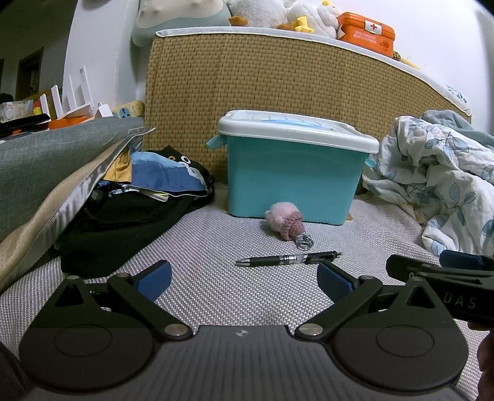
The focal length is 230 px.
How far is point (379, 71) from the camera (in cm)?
50.0
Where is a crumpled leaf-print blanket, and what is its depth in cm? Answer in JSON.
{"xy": [438, 182], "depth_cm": 32.9}
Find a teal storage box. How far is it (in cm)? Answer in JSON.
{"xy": [293, 172], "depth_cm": 35.2}
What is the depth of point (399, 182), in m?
0.426
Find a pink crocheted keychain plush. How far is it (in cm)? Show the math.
Position in the image: (284, 221)
Edges: (272, 205), (311, 247)
Apparent size = √((311 - 272)² + (247 - 205)²) = 57 px
Real size ≈ 8.4 cm
Distance = focal length · real size / apparent size = 230 · 8.4 / 57 = 33.9 cm
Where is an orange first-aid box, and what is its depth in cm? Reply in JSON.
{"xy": [365, 32], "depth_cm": 48.5}
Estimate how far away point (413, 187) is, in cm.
40.0
